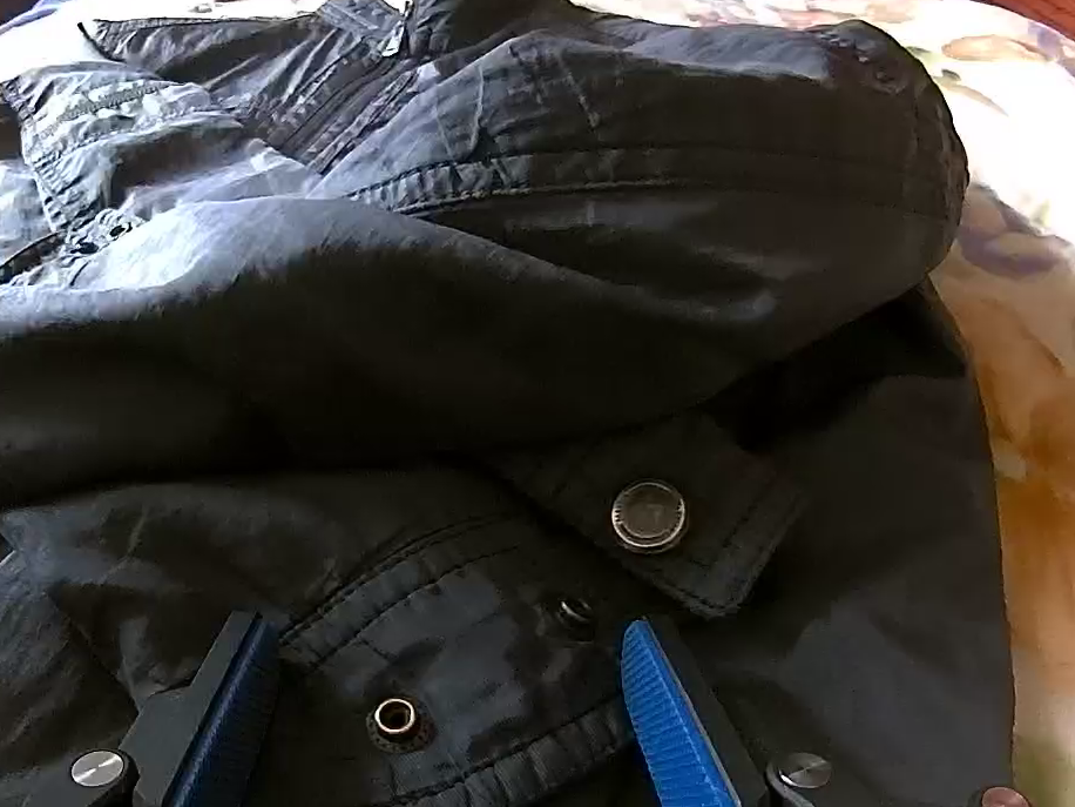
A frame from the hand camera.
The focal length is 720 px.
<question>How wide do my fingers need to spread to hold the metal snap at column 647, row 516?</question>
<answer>~13 mm</answer>
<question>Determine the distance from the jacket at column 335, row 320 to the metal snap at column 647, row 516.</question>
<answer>~62 mm</answer>
